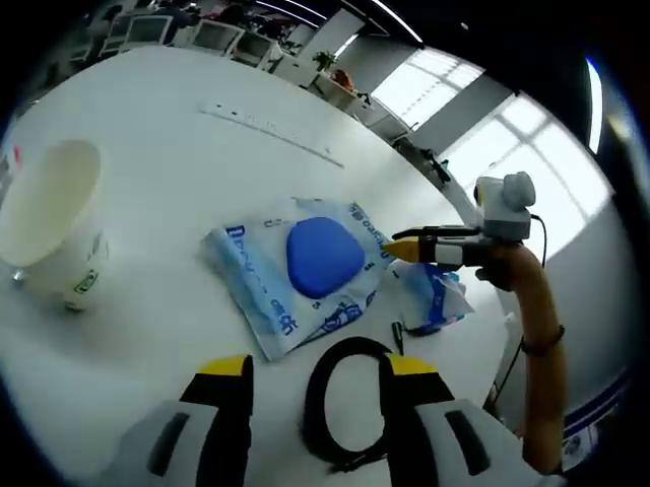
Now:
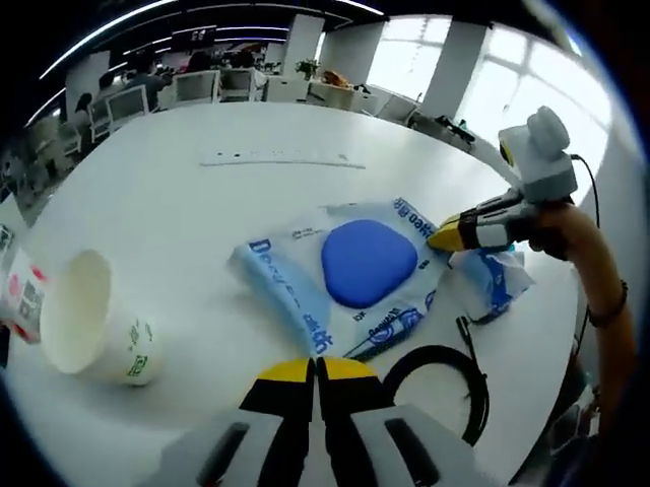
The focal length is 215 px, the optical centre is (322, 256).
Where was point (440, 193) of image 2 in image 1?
[395, 212]
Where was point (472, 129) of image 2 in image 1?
[451, 171]
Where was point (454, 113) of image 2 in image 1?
[441, 151]
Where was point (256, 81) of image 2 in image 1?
[271, 54]
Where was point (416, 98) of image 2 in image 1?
[411, 126]
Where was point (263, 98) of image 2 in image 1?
[270, 71]
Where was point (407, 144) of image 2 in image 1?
[386, 160]
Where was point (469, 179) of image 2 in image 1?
[430, 211]
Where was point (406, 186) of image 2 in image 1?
[364, 193]
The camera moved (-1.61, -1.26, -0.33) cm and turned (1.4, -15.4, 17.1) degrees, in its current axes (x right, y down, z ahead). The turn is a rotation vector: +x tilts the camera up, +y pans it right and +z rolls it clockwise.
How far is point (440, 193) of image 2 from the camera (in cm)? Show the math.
In image 1: (395, 212)
Lens distortion: too large to triangulate
Depth ≈ 43.7 cm
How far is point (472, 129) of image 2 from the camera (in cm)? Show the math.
In image 1: (451, 171)
Lens distortion: too large to triangulate
Depth ≈ 177.8 cm
